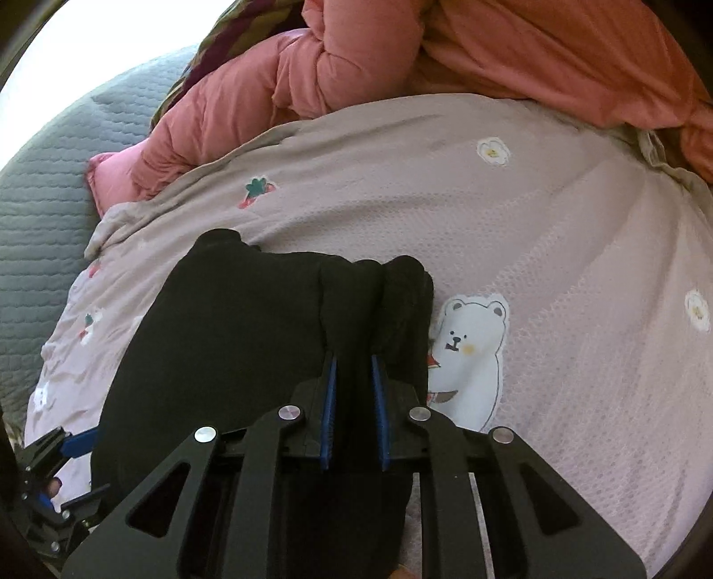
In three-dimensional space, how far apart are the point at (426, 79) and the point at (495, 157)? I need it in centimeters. 20.6 cm
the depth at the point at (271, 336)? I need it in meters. 0.124 m
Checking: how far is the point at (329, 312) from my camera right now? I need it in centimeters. 12.1 cm
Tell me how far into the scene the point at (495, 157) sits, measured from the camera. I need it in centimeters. 21.2 cm
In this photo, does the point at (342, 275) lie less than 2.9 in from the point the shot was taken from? No
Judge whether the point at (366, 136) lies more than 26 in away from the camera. No
